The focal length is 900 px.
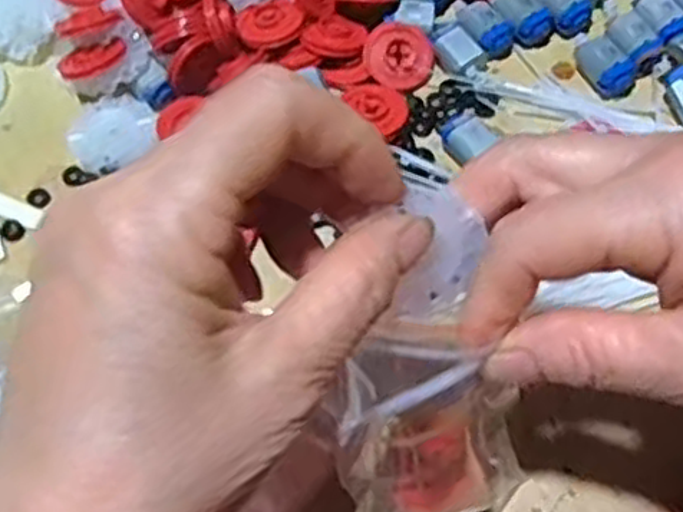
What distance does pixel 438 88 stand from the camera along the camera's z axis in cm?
42.3

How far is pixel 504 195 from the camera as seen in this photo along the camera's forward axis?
0.250 m

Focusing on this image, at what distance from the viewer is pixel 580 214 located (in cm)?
21.7

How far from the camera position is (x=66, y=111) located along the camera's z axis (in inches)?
17.14

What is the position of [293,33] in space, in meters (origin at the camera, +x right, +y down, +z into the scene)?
(-0.023, -0.106, 0.423)

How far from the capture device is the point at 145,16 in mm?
417

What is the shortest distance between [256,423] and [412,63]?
0.863ft

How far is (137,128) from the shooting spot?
41.5cm

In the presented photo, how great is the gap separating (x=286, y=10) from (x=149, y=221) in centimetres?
26.2

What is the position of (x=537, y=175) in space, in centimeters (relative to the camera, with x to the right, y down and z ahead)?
(5.3, -2.2, 24.3)

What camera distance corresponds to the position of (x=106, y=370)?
0.183 metres

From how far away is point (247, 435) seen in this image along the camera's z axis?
0.637ft

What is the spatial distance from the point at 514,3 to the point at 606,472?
222mm

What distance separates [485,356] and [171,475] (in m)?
0.094

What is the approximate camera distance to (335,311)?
0.212m

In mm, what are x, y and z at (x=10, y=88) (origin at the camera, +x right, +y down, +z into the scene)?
(-161, -83, 443)

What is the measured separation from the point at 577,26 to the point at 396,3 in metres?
0.088

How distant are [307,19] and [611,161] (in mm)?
228
